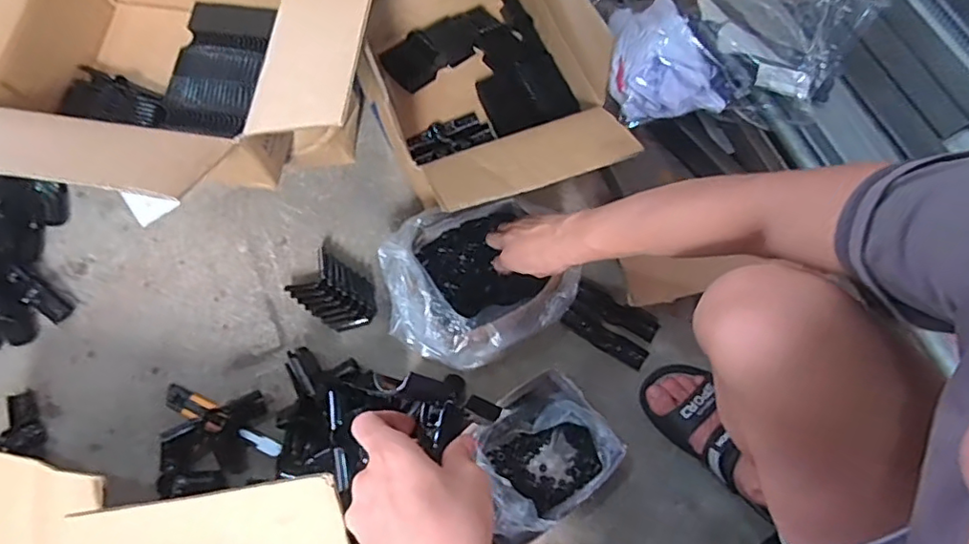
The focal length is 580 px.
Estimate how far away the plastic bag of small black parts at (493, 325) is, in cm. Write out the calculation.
Edges: (381, 276), (581, 276)
Physical size: about 27.6 cm
Size in the image = 581 - 381 = 200 px
Depth = focal length * physical size / size in the image = 580 * 27.6 / 200 = 80.0 cm
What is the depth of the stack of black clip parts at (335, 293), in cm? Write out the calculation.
Edges: (284, 287), (376, 312)
Physical size: about 14.1 cm
Size in the image = sqrt((376 - 284)^2 + (312 - 287)^2) = 95 px
Depth = focal length * physical size / size in the image = 580 * 14.1 / 95 = 86.1 cm
